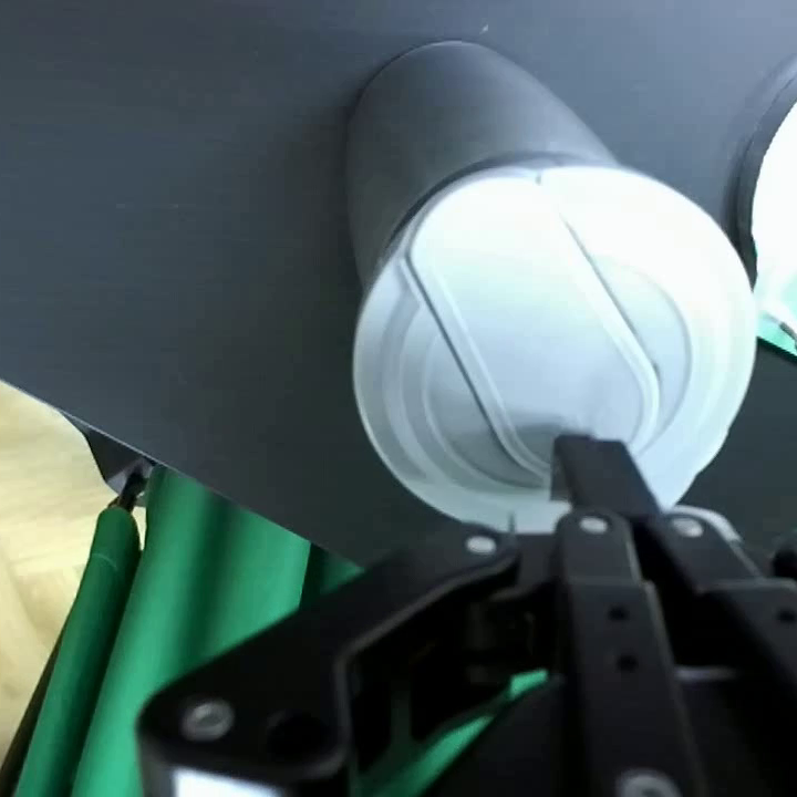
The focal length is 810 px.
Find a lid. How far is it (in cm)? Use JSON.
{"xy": [559, 311], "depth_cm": 16.4}
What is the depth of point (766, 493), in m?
0.497
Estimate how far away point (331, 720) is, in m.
0.087
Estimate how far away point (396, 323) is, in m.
0.164
